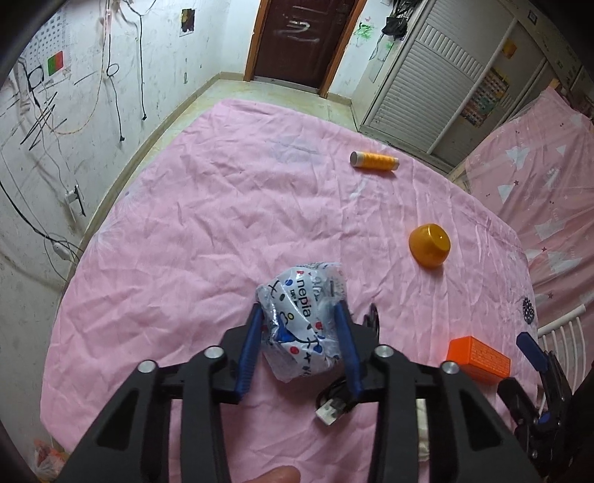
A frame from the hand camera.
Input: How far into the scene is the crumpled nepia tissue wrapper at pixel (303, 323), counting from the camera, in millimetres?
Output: 107
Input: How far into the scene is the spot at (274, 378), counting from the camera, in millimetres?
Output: 112
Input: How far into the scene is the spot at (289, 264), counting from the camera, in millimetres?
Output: 149
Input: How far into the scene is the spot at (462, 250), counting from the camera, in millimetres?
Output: 213
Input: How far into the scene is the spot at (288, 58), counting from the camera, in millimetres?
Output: 1706
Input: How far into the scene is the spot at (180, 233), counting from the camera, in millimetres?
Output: 137
